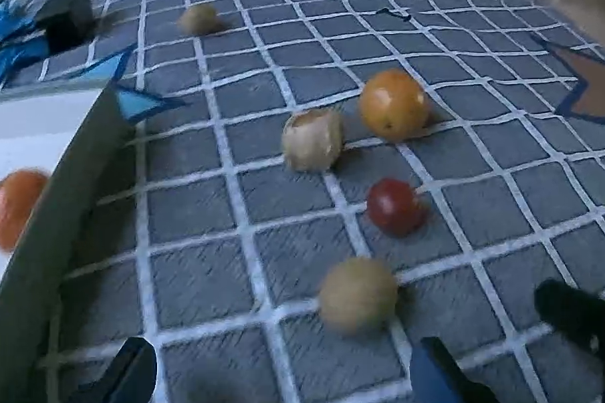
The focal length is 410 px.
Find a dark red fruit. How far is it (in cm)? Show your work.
Location: (394, 207)
Opposite edges: (376, 182), (410, 232)
Size in pixels = √((410 - 376)² + (232 - 182)²) = 60 px
True size ≈ 2.4 cm
Distance = focal length · true size / size in pixels = 410 · 2.4 / 60 = 16.4 cm
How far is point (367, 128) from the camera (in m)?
0.204
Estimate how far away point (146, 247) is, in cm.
16.4
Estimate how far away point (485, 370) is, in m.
0.127
